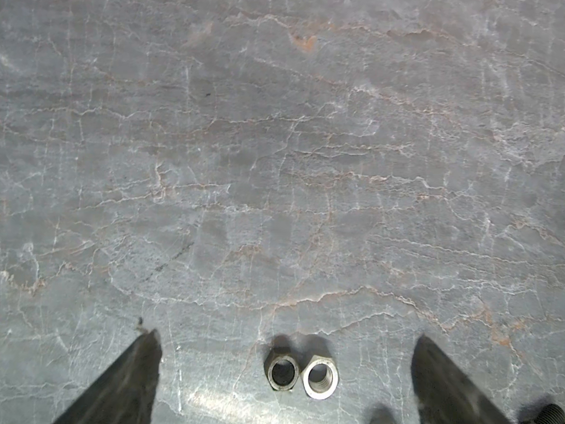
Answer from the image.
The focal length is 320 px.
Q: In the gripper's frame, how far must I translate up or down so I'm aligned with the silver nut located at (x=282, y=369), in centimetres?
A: Shift 11.0 cm down.
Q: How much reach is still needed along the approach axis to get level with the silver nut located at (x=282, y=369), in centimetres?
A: 6.5 cm more.
